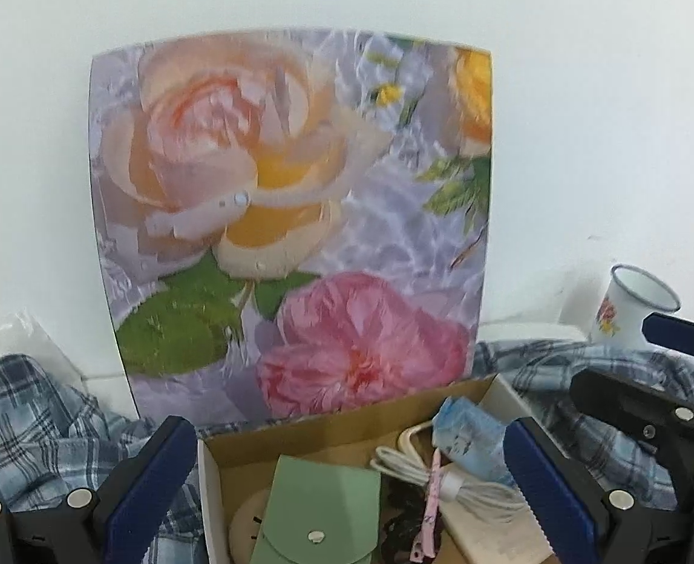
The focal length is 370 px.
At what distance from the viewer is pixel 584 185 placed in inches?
14.57

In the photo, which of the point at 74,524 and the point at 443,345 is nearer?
the point at 74,524

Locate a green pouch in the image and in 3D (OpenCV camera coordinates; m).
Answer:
(318,533), at (-0.017, 0.148, 0.184)

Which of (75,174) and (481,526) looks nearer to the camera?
(481,526)

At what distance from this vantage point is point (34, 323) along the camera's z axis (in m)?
0.264

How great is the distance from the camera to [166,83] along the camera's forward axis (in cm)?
20.2

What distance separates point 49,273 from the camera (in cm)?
25.0

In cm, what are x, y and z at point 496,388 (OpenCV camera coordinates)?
(12.5, 8.7, 28.3)

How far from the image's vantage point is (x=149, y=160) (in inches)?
8.43

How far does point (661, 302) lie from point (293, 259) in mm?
441

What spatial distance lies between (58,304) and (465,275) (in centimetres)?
36.1

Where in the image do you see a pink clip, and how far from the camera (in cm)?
[427,515], 19.1 cm

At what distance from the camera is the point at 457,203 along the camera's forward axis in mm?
271

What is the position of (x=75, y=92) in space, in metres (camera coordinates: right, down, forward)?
(-0.198, -0.144, 0.193)

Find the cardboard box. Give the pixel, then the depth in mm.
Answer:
[219,539], 171 mm

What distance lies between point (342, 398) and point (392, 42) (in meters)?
0.281

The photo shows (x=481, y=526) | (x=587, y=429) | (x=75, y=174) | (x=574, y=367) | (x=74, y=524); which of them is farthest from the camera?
(x=574, y=367)

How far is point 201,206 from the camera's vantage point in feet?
0.762

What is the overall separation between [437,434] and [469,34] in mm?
324

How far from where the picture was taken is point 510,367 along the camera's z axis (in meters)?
0.327

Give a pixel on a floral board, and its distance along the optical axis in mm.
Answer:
(291, 218), 249 mm
